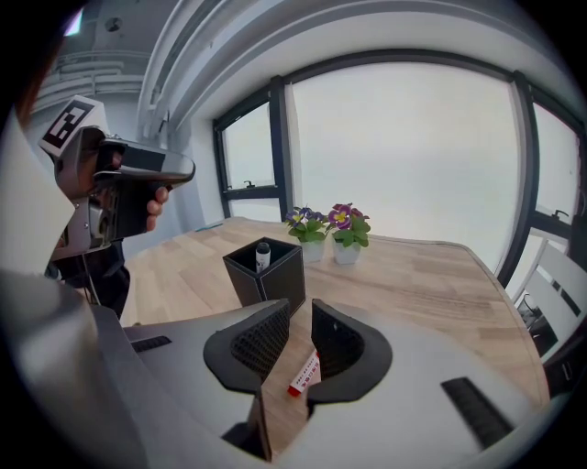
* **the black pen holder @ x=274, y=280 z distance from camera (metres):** 0.164
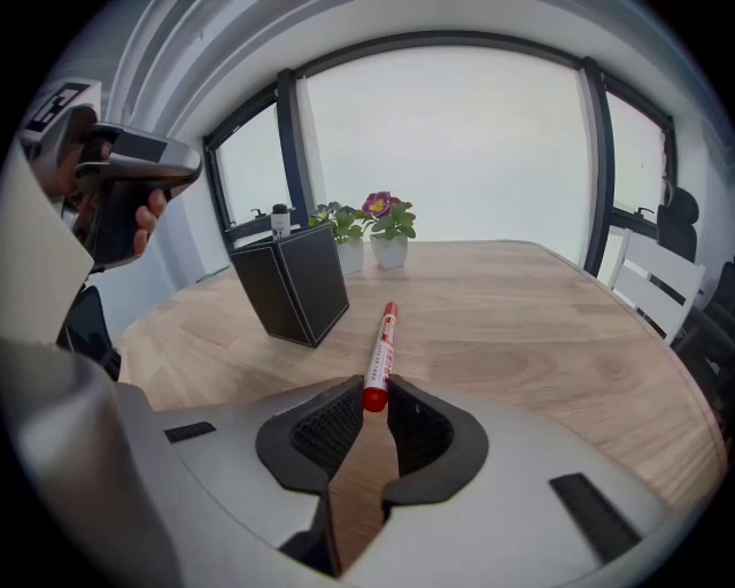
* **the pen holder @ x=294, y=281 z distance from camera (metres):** 0.145
